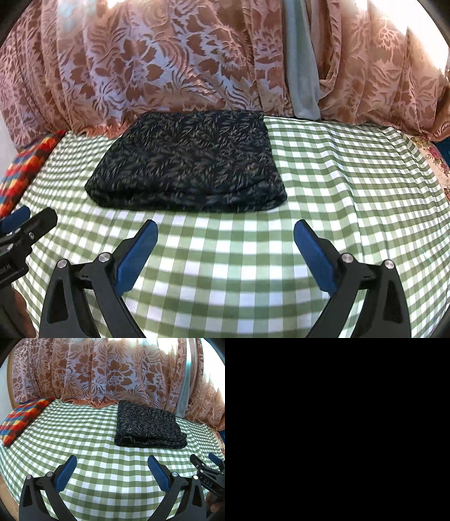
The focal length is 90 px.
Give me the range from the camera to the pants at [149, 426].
It's 0.249 m away.
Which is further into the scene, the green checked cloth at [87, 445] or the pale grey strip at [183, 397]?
The pale grey strip is further away.
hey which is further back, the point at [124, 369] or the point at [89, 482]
The point at [124, 369] is further away.
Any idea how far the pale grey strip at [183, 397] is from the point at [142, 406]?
It's about 0.280 m.
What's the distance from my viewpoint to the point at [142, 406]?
Close to 0.348 m.
